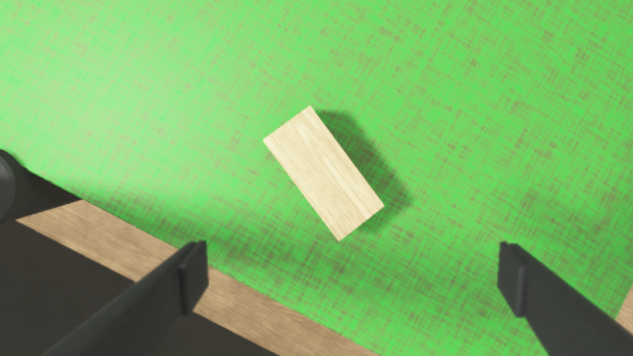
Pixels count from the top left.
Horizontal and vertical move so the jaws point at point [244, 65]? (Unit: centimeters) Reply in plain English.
13 cm to the left and 5 cm up in the end effector's frame.
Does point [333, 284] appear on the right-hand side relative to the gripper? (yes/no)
no
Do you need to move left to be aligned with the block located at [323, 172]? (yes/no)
yes
